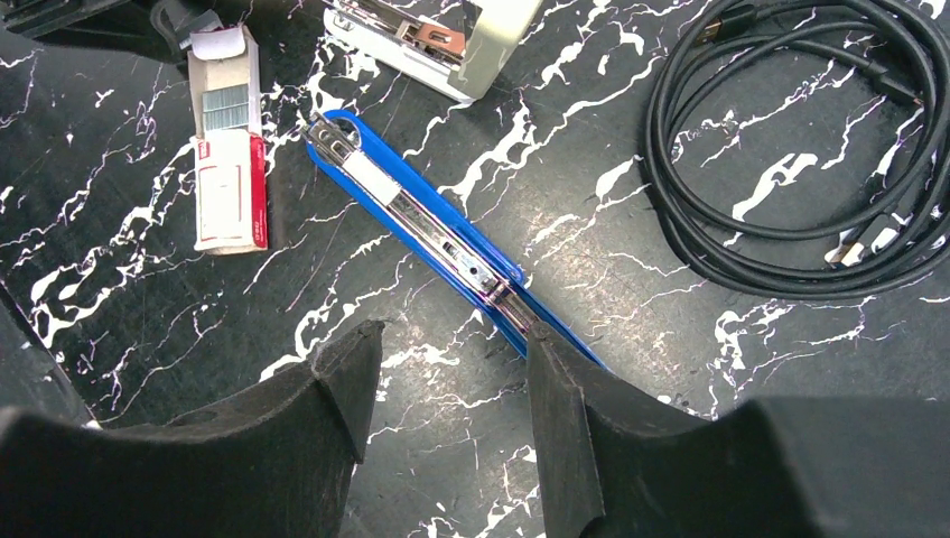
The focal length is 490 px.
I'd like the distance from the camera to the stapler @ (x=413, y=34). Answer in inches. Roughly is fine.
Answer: 10
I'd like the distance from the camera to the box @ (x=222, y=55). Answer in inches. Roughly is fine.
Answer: 11
